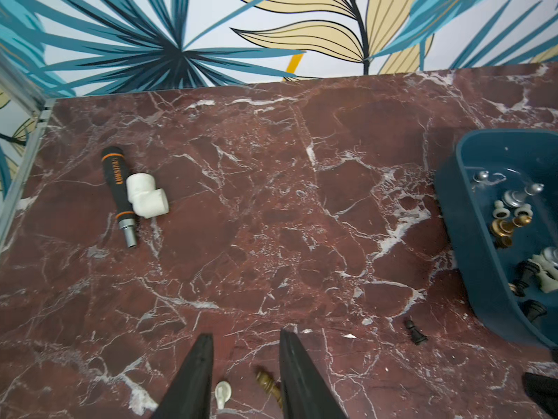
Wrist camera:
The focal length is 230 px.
- Is the white pipe elbow on the left or right of the gripper as seen in the photo? Answer in a sentence.
- For the white pipe elbow, it's left.
- How much does the wrist need to advance for the fingertips to be even with the white pipe elbow? I need it in centimeters. Tell me briefly.
- The white pipe elbow: 23.3 cm.
